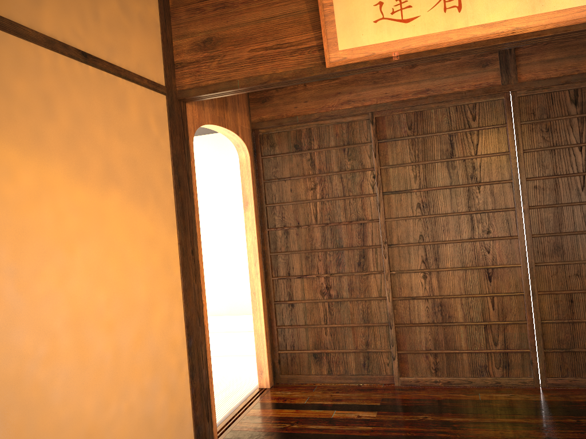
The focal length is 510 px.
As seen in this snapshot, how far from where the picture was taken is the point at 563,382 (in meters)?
3.35

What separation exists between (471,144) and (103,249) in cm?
255

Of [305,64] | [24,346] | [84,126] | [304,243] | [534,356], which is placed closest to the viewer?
[24,346]

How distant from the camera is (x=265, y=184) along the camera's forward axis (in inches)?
158

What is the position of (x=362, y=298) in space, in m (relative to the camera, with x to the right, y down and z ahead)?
(0.52, 0.70, 3.78)

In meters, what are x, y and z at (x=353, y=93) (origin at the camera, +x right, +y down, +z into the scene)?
(0.45, -0.83, 3.76)

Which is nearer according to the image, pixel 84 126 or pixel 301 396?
pixel 84 126

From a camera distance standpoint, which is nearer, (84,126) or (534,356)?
(84,126)

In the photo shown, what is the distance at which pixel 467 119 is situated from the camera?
140 inches

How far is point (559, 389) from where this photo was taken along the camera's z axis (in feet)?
10.9

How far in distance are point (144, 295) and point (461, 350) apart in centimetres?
227

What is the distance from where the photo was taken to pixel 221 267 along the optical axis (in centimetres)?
722

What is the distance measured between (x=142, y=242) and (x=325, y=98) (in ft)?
6.41

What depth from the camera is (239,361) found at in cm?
470

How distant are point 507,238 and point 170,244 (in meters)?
2.24

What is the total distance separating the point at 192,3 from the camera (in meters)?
2.85

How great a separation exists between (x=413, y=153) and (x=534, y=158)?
2.62ft

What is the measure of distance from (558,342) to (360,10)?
251 cm

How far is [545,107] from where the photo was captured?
3401 millimetres

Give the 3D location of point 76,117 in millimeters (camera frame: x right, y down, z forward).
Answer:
(-882, -356, 2066)

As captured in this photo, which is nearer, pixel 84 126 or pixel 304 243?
pixel 84 126

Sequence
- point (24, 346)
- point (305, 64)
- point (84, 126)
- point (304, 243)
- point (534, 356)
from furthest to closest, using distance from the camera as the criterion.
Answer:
point (304, 243) → point (534, 356) → point (305, 64) → point (84, 126) → point (24, 346)

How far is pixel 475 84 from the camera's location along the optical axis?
3.51m
